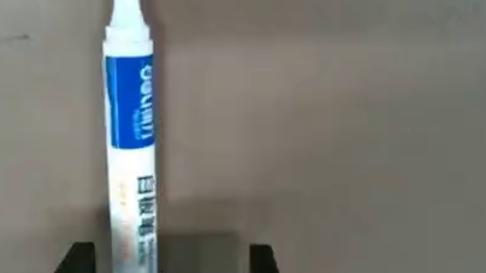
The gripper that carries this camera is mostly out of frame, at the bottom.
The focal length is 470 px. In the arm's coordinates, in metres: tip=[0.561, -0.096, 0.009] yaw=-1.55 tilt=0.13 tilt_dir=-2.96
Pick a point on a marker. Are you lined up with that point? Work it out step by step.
Marker: at (130, 167)
Going straight down, the gripper lands at: (174, 250)
Error right in the picture ~ -0.011 m
Error up in the picture ~ 0.037 m
Picture right, in the arm's axes = (cos(yaw), sin(yaw)) = (cos(-1.55), sin(-1.55)) = (0.021, -1.000)
Picture up, in the arm's axes = (-sin(yaw), cos(yaw)) = (1.000, 0.021)
Move = error right * picture right + error up * picture up = -0.011 * (0.021, -1.000) + 0.037 * (1.000, 0.021) = (0.037, 0.012) m
New position = tip + move = (0.561, -0.096) + (0.037, 0.012) = (0.598, -0.084) m
Length of the move = sqrt(0.037**2 + 0.012**2) = 0.039 m
Lined up (within 0.02 m)? 0.039 >= 0.02, so no
